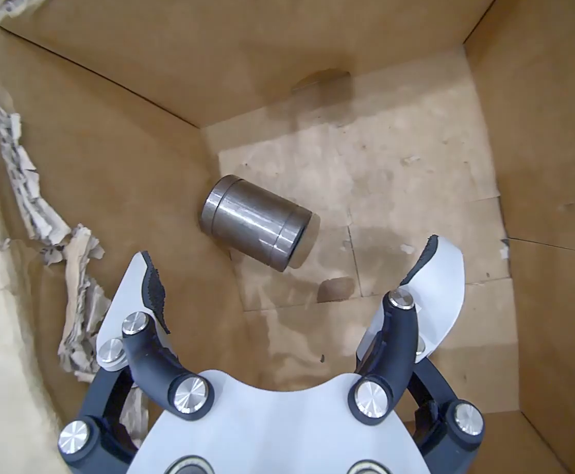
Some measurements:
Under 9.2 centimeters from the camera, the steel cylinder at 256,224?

nope

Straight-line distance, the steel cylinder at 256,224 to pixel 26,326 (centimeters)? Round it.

approximately 12 centimeters

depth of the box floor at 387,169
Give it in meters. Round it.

approximately 0.19 meters

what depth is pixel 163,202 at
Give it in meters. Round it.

approximately 0.16 meters

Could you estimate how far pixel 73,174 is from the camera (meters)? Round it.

approximately 0.11 meters

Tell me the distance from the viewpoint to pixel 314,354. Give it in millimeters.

approximately 223 millimeters

